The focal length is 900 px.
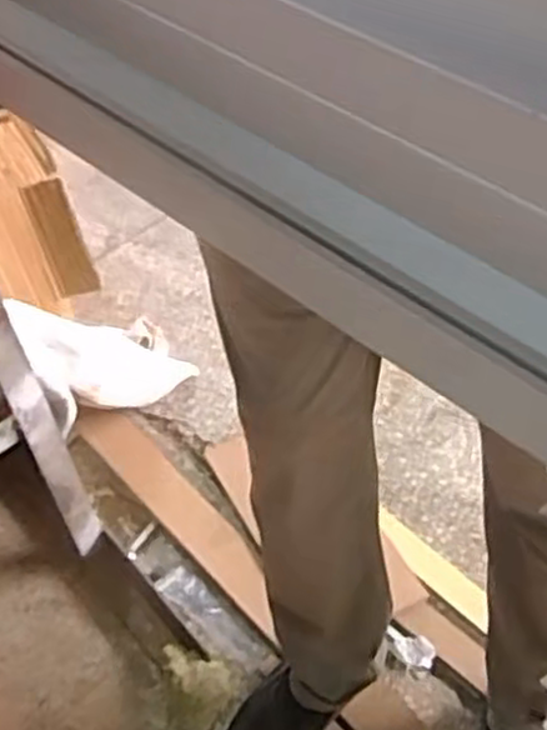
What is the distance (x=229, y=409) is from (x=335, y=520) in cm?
65.5

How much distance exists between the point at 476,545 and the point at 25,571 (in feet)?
1.942

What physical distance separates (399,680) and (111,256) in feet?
3.085

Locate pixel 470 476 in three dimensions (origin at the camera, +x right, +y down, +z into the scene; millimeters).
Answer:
(279, 159, 1254)

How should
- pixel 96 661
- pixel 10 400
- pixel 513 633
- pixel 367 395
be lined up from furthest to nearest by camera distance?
pixel 96 661
pixel 10 400
pixel 513 633
pixel 367 395

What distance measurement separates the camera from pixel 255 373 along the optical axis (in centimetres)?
60.8

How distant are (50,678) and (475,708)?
511 millimetres

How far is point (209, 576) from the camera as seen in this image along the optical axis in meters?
1.170

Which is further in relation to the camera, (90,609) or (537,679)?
(90,609)

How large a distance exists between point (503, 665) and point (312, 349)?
46.5cm

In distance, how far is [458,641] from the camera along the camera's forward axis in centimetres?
107.5

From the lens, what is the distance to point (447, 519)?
1.204 meters

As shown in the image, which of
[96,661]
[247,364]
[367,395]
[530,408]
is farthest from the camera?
[96,661]

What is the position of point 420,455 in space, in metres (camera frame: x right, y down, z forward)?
(0.214, 0.132, 1.292)

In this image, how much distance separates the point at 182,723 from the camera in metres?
1.049

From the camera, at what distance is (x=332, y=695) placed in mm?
949

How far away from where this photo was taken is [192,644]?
3.598 ft

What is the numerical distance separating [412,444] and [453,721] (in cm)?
41.4

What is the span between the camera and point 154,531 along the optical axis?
1.221m

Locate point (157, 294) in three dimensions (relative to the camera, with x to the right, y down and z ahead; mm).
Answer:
(-195, -119, 1577)

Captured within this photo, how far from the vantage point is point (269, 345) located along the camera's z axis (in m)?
0.589

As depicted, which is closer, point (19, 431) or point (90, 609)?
point (19, 431)
